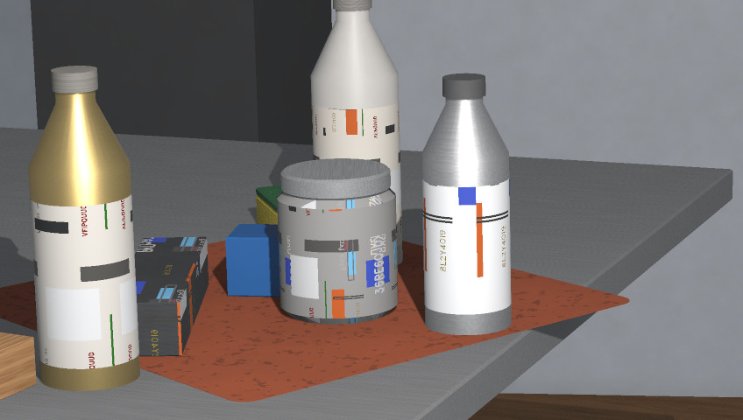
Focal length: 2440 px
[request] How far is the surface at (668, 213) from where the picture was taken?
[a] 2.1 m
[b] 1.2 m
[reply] [a] 2.1 m
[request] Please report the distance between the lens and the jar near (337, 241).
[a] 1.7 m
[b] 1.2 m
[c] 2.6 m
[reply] [a] 1.7 m
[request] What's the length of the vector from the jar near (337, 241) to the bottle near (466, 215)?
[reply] 0.1 m
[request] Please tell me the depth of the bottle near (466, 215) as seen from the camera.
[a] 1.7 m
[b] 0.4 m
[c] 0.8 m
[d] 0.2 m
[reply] [a] 1.7 m
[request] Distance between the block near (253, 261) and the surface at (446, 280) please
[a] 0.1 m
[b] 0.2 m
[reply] [b] 0.2 m
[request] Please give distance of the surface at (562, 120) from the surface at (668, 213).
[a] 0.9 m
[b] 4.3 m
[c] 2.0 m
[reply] [c] 2.0 m
